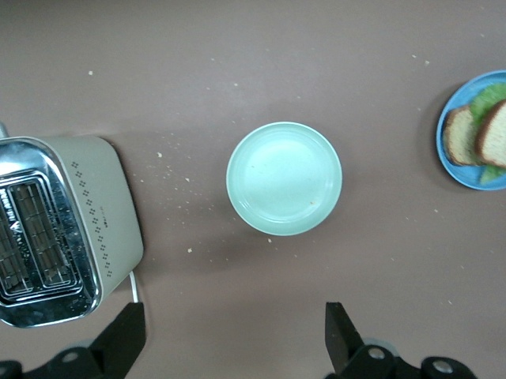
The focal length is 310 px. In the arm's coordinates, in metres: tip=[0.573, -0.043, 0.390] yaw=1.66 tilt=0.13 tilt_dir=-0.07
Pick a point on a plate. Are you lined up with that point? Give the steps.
Plate: pixel (283, 170)
Spot straight below the gripper: (254, 179)
Offset right in the picture ≈ 0.052 m
Offset up in the picture ≈ 0.016 m
Picture right, in the arm's axes = (cos(yaw), sin(yaw)) = (cos(1.66), sin(1.66)) = (-0.089, 0.996)
Picture up, in the arm's axes = (-sin(yaw), cos(yaw)) = (-0.996, -0.089)
Move = offset right × picture right + offset up × picture up = 0.052 × (-0.089, 0.996) + 0.016 × (-0.996, -0.089) = (-0.021, 0.050) m
New position = tip + move = (0.573, -0.043) + (-0.021, 0.050) = (0.552, 0.007) m
Length of the move = √((-0.021)² + 0.050²) = 0.054 m
Lined up (within 0.02 m)? 0.054 ≥ 0.02, so no
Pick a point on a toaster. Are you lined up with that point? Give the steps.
Toaster: pixel (71, 240)
Spot straight below the gripper: (254, 179)
Offset right in the picture ≈ -0.228 m
Offset up in the picture ≈ -0.042 m
Picture right, in the arm's axes = (cos(yaw), sin(yaw)) = (cos(1.66), sin(1.66)) = (-0.089, 0.996)
Picture up, in the arm's axes = (-sin(yaw), cos(yaw)) = (-0.996, -0.089)
Move = offset right × picture right + offset up × picture up = -0.228 × (-0.089, 0.996) + (-0.042) × (-0.996, -0.089) = (0.062, -0.223) m
New position = tip + move = (0.573, -0.043) + (0.062, -0.223) = (0.635, -0.266) m
Length of the move = √(0.062² + (-0.223)²) = 0.231 m
Lined up (within 0.02 m)? 0.231 ≥ 0.02, so no
